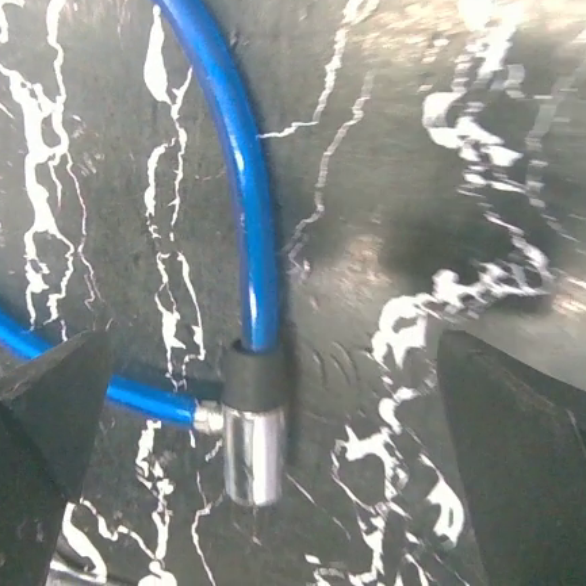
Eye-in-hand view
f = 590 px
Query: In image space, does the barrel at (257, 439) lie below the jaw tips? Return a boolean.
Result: true
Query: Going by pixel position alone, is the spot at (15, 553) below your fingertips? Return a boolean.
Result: true
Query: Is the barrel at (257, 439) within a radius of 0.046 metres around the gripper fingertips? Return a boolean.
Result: false
